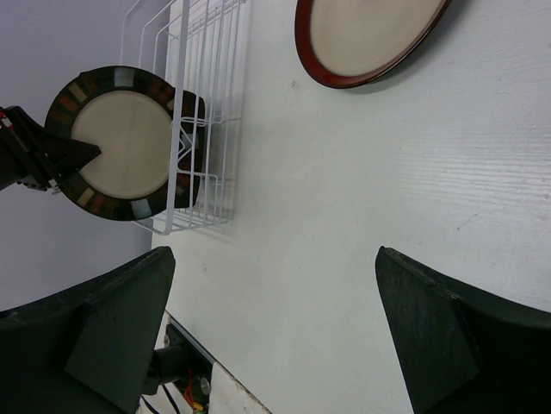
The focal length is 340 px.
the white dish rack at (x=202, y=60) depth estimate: 62.9 cm.
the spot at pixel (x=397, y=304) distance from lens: 12.2 cm.
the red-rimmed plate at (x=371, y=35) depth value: 34.0 cm.
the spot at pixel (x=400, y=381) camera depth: 30.9 cm.
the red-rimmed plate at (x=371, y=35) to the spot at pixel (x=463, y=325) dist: 33.4 cm.
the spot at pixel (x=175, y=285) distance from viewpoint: 71.1 cm.
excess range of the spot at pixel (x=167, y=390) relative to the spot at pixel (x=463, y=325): 62.3 cm.
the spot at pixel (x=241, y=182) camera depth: 53.1 cm.
